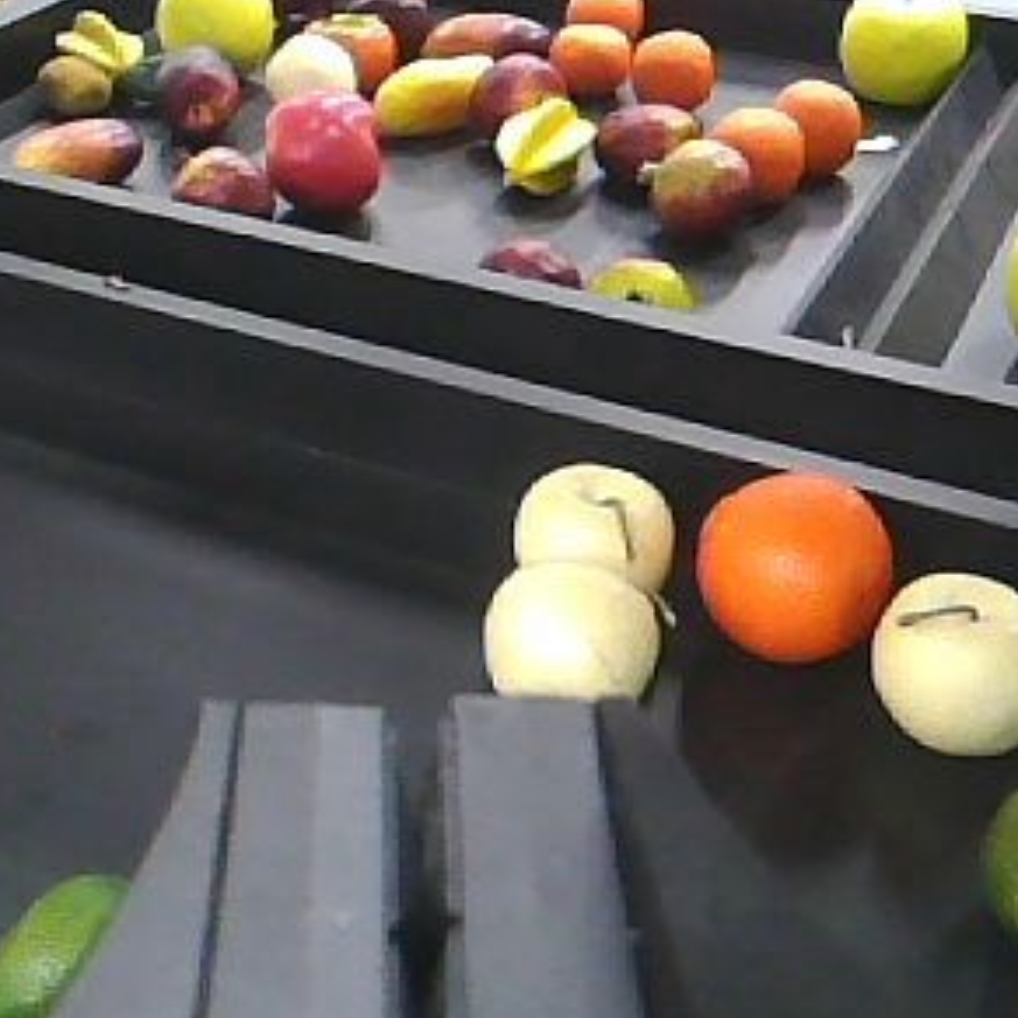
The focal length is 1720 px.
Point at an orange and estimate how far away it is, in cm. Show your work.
Location: (795, 550)
Edge pixels: (703, 598), (885, 537)
Apparent size = √((885 - 703)² + (598 - 537)²) = 192 px
Physical size ≈ 9.1 cm
Distance = focal length × physical size / apparent size = 1720 × 9.1 / 192 = 81.5 cm
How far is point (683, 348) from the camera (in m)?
1.017
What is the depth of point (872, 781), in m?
0.785
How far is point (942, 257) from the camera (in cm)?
117.8
